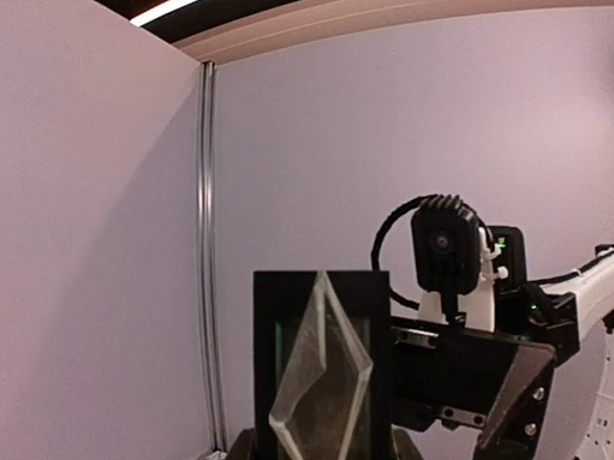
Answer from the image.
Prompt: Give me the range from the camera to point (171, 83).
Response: 848mm

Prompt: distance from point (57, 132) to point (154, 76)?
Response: 288mm

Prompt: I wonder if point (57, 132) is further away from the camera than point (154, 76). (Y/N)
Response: N

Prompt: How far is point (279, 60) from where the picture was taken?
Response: 879mm

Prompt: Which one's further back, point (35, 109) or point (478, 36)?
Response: Point (478, 36)

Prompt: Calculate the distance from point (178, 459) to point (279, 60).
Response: 918mm

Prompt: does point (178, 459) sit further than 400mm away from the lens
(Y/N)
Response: Y

